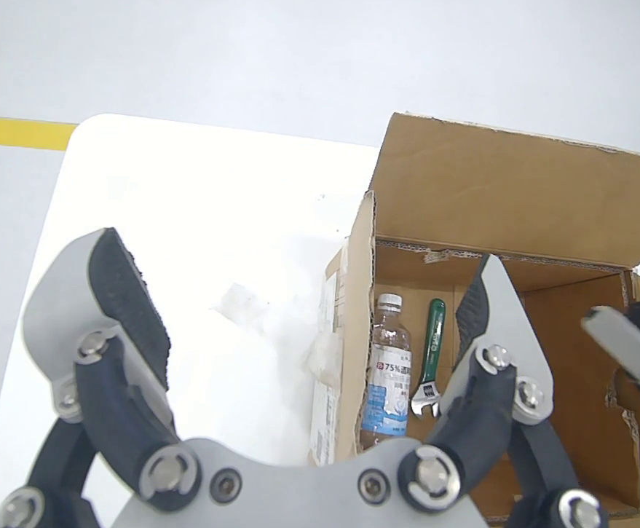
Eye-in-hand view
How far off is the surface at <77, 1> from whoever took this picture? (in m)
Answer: 1.141 m
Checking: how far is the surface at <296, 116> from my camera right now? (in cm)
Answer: 119.8 cm
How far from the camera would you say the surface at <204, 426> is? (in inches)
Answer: 16.4 in
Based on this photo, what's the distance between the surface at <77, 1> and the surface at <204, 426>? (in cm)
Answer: 158.1 cm
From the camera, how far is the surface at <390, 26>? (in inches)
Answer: 52.8 in
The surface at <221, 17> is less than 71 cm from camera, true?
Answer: no
